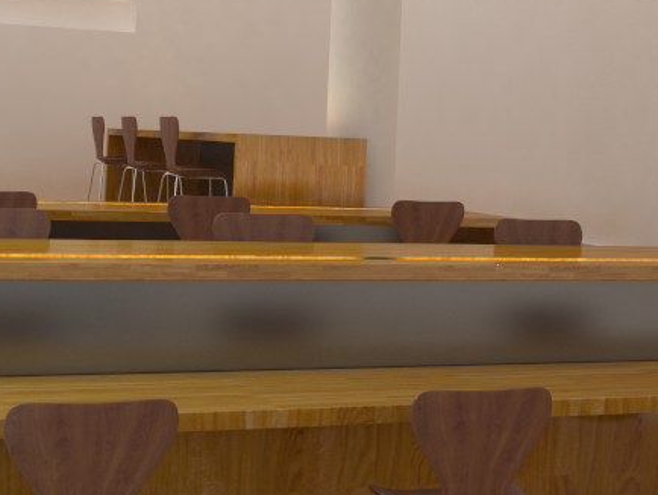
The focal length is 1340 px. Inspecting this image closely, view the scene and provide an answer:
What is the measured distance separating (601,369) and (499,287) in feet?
1.32

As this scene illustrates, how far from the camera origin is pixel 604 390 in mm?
3900

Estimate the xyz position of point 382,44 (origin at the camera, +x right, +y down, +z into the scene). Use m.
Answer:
(0.32, -1.20, 7.93)

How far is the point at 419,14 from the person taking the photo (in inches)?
430

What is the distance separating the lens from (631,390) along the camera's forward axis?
3.92m

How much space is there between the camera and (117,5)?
35.3ft

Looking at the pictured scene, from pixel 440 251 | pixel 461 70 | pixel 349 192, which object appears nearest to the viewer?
pixel 440 251

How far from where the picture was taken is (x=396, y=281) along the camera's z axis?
413 cm

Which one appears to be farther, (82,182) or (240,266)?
(82,182)

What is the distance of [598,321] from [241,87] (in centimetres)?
694

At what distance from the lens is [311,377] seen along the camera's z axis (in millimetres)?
3904

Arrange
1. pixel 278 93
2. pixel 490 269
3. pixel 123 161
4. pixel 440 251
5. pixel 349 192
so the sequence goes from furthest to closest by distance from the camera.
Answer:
1. pixel 278 93
2. pixel 123 161
3. pixel 349 192
4. pixel 440 251
5. pixel 490 269

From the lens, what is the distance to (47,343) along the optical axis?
3.74m

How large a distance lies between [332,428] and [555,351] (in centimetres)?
81

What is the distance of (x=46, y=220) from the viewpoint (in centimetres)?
458

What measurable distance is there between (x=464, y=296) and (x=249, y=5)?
7141 mm

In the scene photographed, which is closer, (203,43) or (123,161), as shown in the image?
(123,161)

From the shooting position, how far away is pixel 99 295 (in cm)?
379

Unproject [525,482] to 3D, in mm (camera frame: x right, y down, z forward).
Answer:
(613, 727, 4302)

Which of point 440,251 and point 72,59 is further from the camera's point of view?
point 72,59

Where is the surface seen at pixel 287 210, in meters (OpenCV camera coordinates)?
(-0.21, -0.19, 6.82)

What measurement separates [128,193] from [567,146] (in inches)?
133

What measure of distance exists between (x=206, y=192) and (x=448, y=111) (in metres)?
1.97
